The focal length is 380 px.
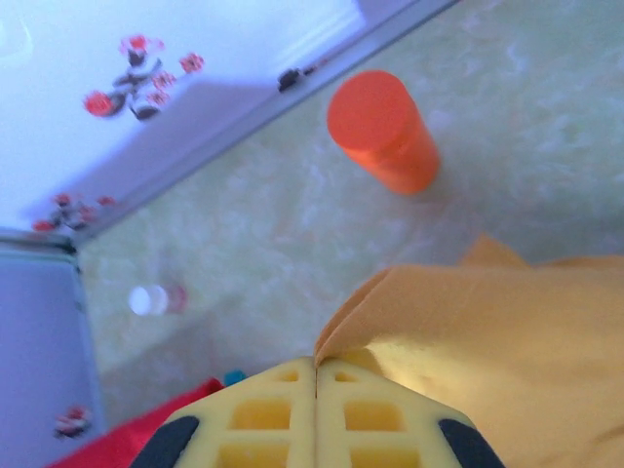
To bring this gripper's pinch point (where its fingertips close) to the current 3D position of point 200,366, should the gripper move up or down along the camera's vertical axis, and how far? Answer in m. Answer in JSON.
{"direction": "down", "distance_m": 0.104}

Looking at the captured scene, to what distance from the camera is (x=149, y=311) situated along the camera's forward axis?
0.363 meters

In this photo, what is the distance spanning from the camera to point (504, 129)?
28.8 cm

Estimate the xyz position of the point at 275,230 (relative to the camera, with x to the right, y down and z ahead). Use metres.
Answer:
(-0.035, -0.003, 0.367)

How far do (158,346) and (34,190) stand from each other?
221mm

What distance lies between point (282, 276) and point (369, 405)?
0.289 meters

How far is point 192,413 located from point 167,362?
38.0cm

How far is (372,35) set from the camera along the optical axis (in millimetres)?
355

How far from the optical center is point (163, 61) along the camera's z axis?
1.063 ft

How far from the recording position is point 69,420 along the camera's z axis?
1.535 ft

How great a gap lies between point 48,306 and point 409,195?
485 millimetres

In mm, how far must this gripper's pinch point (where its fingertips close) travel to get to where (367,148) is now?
149

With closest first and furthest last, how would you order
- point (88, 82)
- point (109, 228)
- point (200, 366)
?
point (88, 82), point (200, 366), point (109, 228)

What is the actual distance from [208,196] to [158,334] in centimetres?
16.0

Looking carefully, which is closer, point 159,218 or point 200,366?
point 200,366

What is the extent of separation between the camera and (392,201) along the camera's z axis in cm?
32.0

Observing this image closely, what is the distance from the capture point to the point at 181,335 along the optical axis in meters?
0.400

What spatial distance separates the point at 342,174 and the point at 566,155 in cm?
17.0

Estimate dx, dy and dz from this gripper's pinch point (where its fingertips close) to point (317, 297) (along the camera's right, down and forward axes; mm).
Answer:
(4, 27, 243)

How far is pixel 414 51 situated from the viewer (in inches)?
12.92

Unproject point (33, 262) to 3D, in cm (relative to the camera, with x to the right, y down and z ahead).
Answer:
(-37.1, 3.9, 50.6)

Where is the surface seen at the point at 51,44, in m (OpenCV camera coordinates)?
(-0.192, -0.139, 0.279)

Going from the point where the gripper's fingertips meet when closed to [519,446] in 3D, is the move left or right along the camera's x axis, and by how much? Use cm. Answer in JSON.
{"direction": "right", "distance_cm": 12.1}

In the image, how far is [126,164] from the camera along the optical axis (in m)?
0.429

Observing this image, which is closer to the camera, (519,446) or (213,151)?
(519,446)

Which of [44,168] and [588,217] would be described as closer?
[588,217]

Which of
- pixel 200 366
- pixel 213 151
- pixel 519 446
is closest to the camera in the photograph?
pixel 519 446
